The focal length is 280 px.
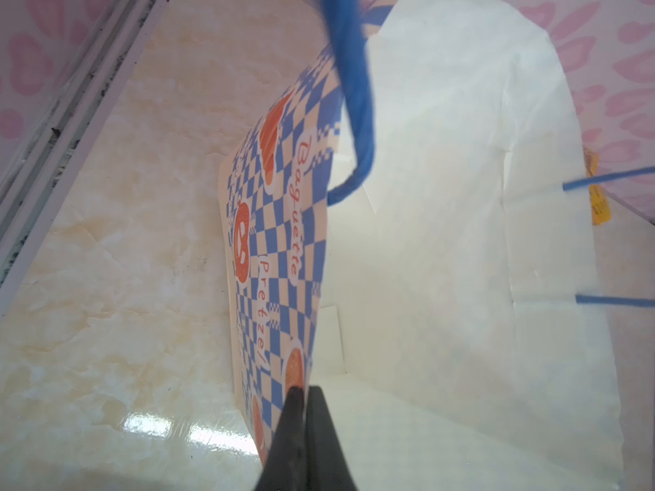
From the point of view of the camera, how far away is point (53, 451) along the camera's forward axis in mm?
262

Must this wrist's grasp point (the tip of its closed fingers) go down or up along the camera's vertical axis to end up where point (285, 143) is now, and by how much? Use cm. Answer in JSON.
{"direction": "up", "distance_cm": 8.8}

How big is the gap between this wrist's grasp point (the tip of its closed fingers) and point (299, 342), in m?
0.019

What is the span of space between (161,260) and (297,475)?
0.329 meters

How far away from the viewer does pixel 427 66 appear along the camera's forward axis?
6.10 inches

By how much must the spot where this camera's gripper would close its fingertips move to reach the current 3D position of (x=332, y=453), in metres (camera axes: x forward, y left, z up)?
(-0.028, -0.010, 0.005)

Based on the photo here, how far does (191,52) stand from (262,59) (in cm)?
9.9

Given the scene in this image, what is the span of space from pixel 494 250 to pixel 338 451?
0.218 m

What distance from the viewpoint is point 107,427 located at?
282 millimetres

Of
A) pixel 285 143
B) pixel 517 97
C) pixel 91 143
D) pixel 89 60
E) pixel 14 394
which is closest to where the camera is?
pixel 285 143

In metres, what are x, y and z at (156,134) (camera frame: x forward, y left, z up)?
(0.338, 0.222, 0.135)

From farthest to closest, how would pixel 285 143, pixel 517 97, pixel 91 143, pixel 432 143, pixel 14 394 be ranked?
pixel 91 143 → pixel 14 394 → pixel 432 143 → pixel 517 97 → pixel 285 143

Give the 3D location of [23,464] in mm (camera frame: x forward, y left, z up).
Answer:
(252, 310, -209)

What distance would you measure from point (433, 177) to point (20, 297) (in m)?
0.434

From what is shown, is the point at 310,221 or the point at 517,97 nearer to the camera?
the point at 310,221

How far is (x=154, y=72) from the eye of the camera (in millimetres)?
346

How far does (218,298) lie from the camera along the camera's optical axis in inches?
13.43

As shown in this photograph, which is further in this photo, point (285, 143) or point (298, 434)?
point (285, 143)

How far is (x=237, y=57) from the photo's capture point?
15.43 inches

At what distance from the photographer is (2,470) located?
24.6 cm

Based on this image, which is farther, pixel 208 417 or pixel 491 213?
pixel 208 417

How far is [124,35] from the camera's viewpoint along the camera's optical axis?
36.3cm

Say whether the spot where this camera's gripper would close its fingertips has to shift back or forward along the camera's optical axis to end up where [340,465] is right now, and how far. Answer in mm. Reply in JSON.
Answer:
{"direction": "back", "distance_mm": 31}

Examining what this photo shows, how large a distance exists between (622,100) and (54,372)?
90.1cm

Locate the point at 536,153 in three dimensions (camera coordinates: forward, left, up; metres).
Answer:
(0.203, -0.143, 0.060)

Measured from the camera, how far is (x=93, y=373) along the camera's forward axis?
0.283 m

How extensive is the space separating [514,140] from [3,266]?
516 millimetres
